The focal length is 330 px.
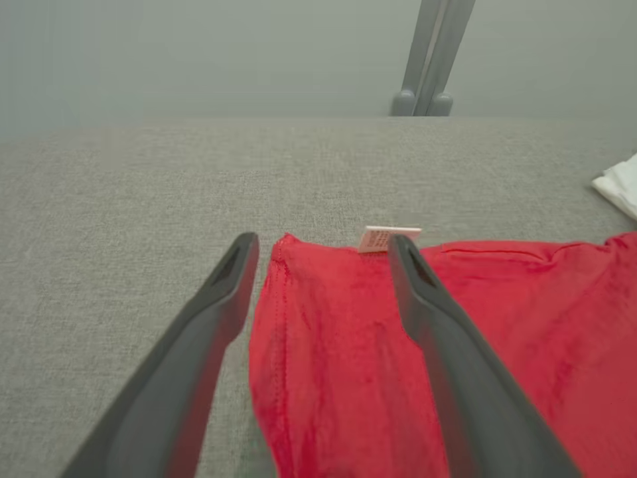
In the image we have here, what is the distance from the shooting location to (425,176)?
0.241 metres

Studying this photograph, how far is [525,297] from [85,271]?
9.63 inches

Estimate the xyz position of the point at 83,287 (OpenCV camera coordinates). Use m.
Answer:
(-0.131, 0.027, 0.178)

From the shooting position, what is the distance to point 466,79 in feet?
1.841

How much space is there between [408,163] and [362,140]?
0.046m

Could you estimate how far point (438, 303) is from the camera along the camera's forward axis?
7.9 cm

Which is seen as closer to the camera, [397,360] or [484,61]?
[397,360]

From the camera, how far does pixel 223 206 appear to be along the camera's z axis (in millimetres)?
216

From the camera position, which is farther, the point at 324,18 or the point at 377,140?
the point at 324,18

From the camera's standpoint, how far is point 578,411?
14.2cm

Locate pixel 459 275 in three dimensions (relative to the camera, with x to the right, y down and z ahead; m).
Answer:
(0.080, 0.020, 0.184)

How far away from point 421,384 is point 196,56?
22.28 inches

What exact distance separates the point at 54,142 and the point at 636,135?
0.534 metres

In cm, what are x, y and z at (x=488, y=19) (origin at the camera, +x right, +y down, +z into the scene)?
(26.2, -33.7, 48.1)

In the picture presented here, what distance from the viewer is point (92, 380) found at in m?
0.149

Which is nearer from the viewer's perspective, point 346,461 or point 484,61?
point 346,461

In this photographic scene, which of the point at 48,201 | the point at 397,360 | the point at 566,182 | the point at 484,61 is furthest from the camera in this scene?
the point at 484,61

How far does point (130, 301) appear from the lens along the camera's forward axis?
0.173 metres

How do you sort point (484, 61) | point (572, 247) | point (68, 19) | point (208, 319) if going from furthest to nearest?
1. point (484, 61)
2. point (68, 19)
3. point (572, 247)
4. point (208, 319)

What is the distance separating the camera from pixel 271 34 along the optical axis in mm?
489

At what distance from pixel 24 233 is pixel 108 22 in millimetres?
431

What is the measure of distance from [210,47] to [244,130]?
0.325 meters

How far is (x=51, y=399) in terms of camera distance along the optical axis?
144mm
